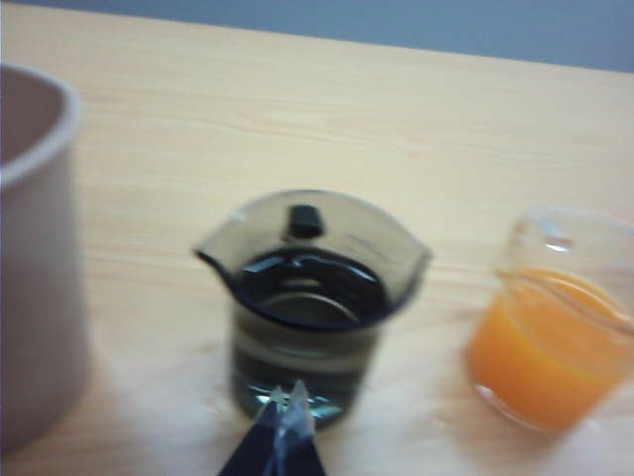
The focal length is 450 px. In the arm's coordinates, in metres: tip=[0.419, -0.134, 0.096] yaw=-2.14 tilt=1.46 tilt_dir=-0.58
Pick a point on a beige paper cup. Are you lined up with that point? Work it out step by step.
Beige paper cup: at (35, 258)
Going straight down, the gripper lands: below the picture
Error right in the picture ≈ -0.058 m
Error up in the picture ≈ 0.024 m
Picture right, in the arm's axes = (cos(yaw), sin(yaw)) = (cos(-2.14), sin(-2.14)) = (-0.539, -0.842)
Picture up, in the arm's axes = (-sin(yaw), cos(yaw)) = (0.842, -0.539)
Move = error right · picture right + error up · picture up = -0.058 · (-0.539, -0.842) + 0.024 · (0.842, -0.539) = (0.051, 0.036) m
Goal = tip + move = (0.419, -0.134) + (0.051, 0.036) = (0.470, -0.098) m
Distance to move = √(0.051² + 0.036²) = 0.062 m
Lined up (within 0.02 m)? 0.062 ≥ 0.02, so no
